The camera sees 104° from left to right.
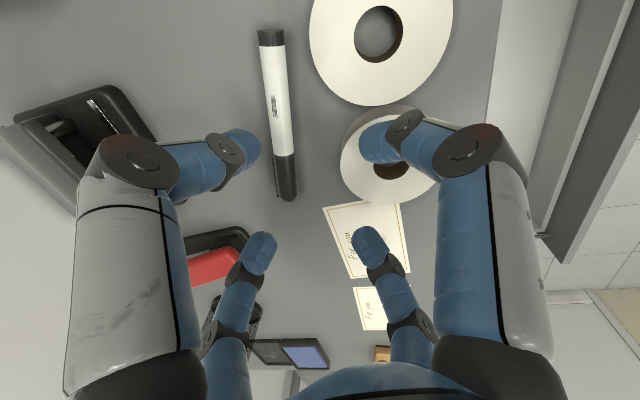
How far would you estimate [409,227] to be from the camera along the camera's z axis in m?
0.267

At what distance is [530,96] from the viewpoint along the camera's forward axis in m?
0.528

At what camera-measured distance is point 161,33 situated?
0.175m

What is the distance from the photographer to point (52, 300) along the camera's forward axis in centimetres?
27.7

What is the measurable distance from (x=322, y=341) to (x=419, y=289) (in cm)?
23.0

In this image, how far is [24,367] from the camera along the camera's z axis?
249 millimetres

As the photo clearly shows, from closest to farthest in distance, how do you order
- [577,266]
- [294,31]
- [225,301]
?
[225,301] < [294,31] < [577,266]

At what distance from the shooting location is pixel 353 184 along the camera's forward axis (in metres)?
0.212

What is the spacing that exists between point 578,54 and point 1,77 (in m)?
0.771

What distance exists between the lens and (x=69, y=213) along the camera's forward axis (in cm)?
30.4

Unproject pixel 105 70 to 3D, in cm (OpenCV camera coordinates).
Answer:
(-16.5, -9.9, 19.4)

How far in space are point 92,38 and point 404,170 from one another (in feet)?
0.820

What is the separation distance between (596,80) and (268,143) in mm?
563

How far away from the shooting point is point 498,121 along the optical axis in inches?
22.27

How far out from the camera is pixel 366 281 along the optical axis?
1.099 ft

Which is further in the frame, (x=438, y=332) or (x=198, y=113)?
(x=198, y=113)

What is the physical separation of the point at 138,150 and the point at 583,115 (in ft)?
2.188

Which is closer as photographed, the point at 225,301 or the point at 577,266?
the point at 225,301

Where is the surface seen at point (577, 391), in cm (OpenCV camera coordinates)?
(142.8, 106.2, 139.8)

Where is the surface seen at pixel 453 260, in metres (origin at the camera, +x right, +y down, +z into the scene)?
(0.027, 0.012, 0.051)

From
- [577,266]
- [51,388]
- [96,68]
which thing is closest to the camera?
[96,68]

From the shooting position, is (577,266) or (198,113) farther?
(577,266)

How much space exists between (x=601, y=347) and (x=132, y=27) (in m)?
2.474
